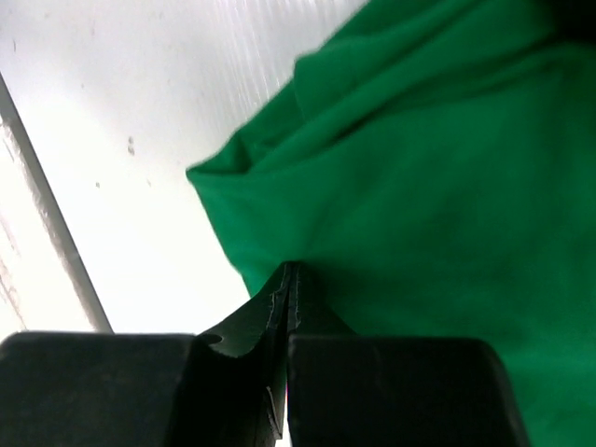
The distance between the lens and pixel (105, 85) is 0.183m.
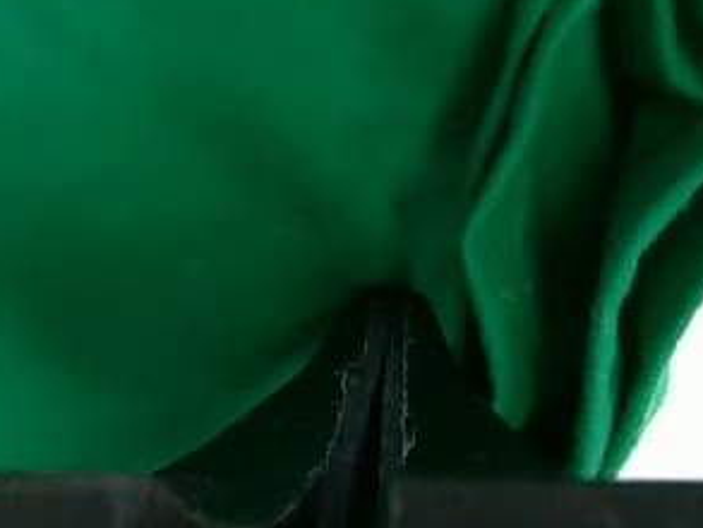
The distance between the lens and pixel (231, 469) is 0.081m.
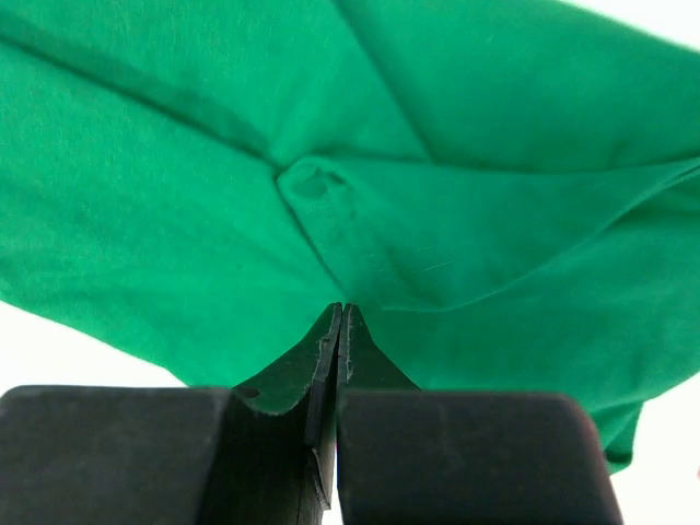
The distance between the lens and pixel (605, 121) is 0.154m.
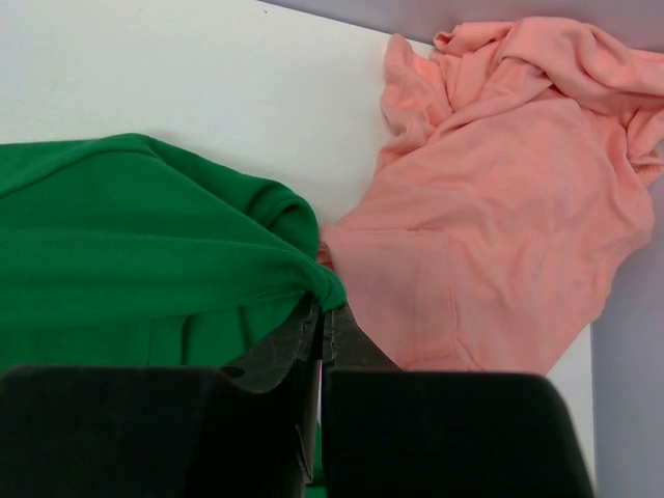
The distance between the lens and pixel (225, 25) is 0.264m.
